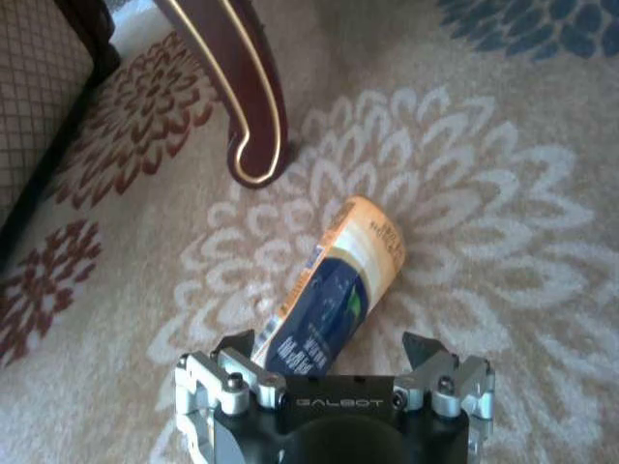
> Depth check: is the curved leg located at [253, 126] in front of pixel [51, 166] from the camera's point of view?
yes
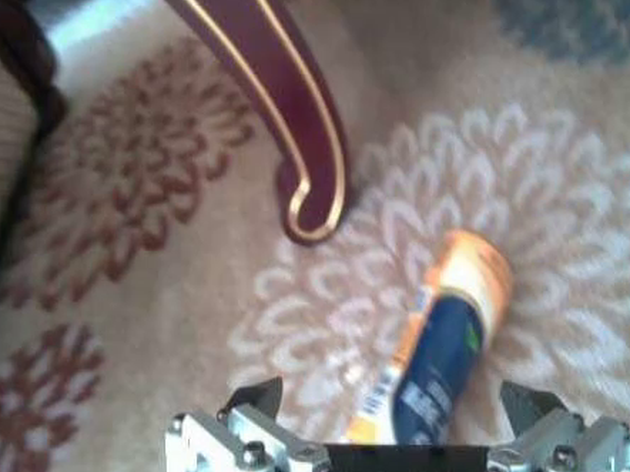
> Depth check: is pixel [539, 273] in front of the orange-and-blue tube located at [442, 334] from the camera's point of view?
no
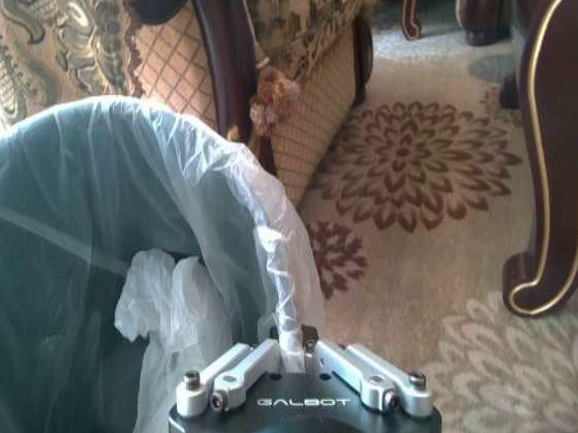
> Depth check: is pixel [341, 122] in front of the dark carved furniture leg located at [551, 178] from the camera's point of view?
no
